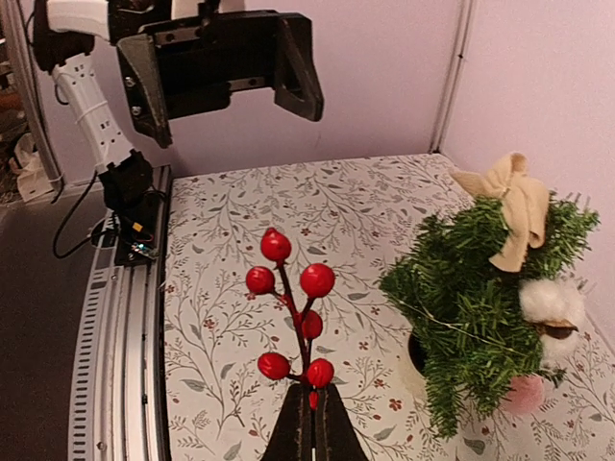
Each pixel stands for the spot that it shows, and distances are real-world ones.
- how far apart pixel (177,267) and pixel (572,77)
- 79.2cm
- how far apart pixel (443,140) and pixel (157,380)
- 89.3cm
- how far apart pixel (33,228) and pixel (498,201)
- 82.1cm
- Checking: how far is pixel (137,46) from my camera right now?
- 14.7cm
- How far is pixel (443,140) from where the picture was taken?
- 86.6cm
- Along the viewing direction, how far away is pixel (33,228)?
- 54.8cm
